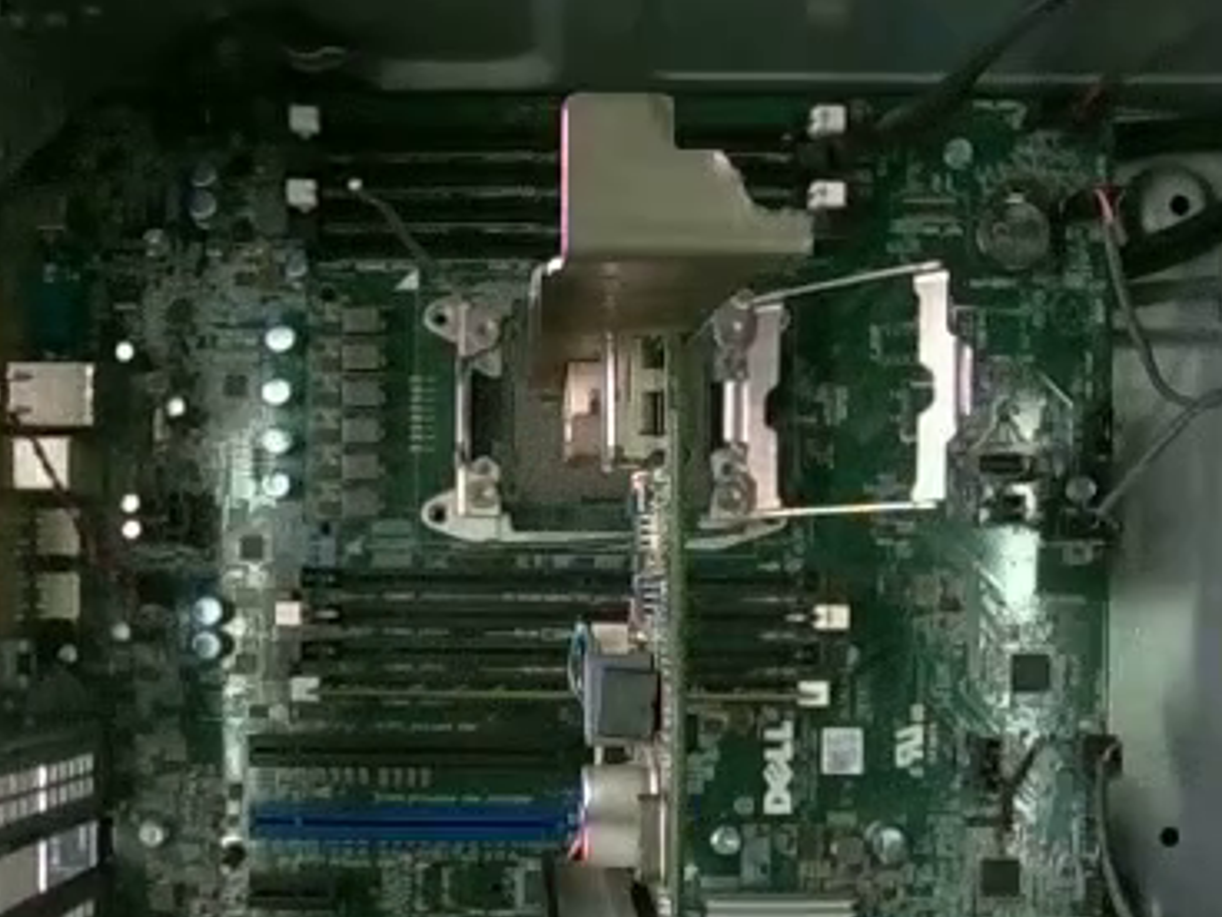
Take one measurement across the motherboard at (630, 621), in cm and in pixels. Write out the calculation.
Real span ~ 29.5 cm
Edges: (56, 630), (1105, 614)
Apparent span = sqrt((1105 - 56)**2 + (630 - 614)**2) = 1049 px
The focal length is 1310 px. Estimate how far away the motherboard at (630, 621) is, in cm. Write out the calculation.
Distance = focal length * real span / apparent span = 1310 * 29.5 / 1049 = 36.8 cm
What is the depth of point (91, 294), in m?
0.373
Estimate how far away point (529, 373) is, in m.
0.369
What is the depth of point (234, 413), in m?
0.374
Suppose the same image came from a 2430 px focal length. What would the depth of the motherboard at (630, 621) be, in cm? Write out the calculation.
Distance = focal length * real span / apparent span = 2430 * 29.5 / 1049 = 68.3 cm
